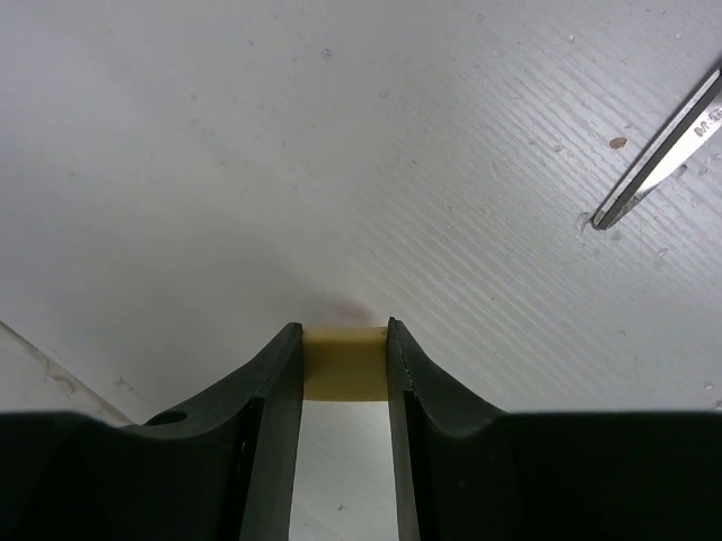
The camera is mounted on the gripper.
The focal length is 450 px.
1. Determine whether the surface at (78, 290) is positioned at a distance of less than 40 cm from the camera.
yes
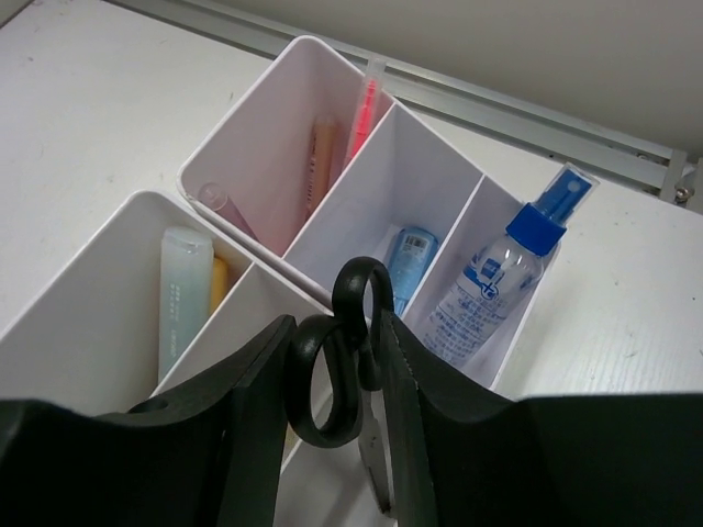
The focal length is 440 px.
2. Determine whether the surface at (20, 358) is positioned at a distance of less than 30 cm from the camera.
yes
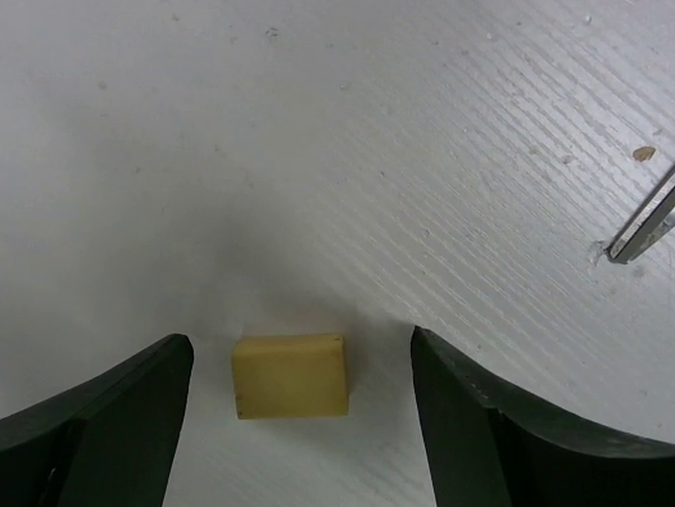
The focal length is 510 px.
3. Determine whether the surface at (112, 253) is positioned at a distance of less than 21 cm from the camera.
yes
